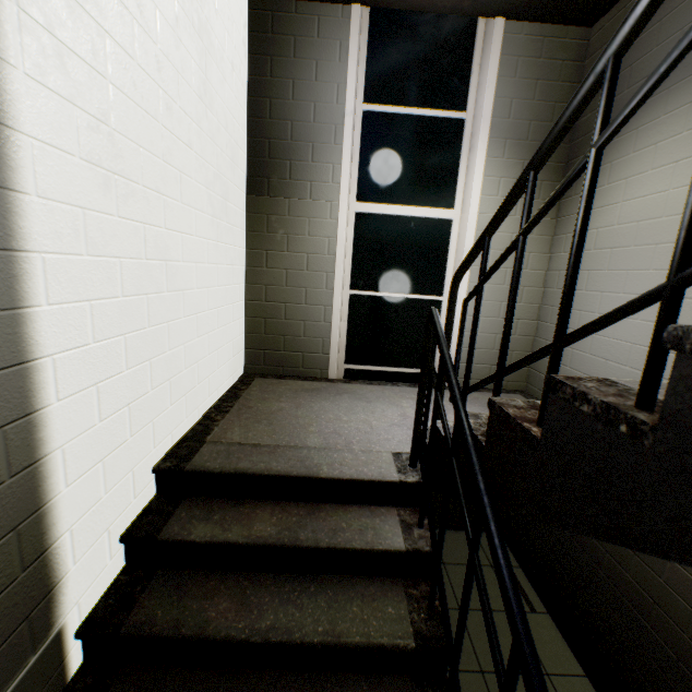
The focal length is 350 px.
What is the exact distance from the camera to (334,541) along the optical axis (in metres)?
1.69

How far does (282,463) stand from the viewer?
201 centimetres

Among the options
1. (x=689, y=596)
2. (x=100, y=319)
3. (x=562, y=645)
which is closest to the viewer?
(x=100, y=319)

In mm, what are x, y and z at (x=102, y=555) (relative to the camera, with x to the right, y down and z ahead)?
(-1054, 903, 1508)

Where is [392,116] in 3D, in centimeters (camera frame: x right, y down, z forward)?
(45, -221, 336)

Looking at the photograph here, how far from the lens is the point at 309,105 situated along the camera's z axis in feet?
10.4

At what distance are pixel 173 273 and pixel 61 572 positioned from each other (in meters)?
1.43

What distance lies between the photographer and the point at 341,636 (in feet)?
4.66

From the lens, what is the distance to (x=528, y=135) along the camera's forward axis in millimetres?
3245

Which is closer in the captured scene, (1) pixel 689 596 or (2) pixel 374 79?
(1) pixel 689 596

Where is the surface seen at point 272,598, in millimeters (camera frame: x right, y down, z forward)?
(-330, 1132, 1563)

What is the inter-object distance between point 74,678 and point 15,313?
1.44 metres

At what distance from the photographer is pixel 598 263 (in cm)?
280

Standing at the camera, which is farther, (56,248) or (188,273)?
(188,273)

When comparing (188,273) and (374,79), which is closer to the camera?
(188,273)

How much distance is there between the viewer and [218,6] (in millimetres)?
2375

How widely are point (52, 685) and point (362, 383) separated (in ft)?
9.05

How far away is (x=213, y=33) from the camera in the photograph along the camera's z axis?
7.59 ft

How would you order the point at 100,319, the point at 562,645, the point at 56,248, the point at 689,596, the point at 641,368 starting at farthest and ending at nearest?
the point at 562,645, the point at 641,368, the point at 689,596, the point at 100,319, the point at 56,248

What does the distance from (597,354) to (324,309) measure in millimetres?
2377

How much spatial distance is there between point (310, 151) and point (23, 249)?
9.03 feet

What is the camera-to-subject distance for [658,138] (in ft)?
7.65

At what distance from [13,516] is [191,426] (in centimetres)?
132
